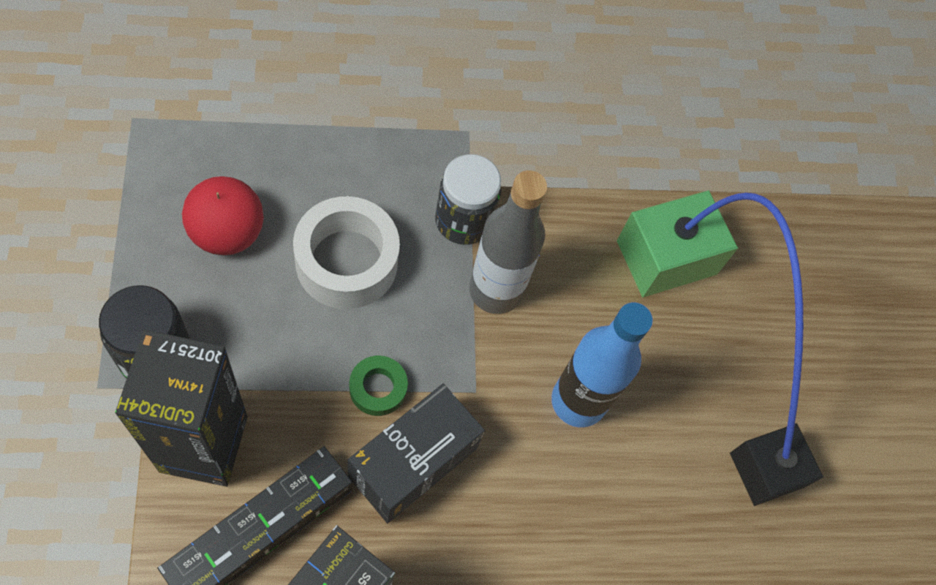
the box at (414, 453) real width = 73 millimeters
length estimate for the box at (414, 453) = 127 millimeters
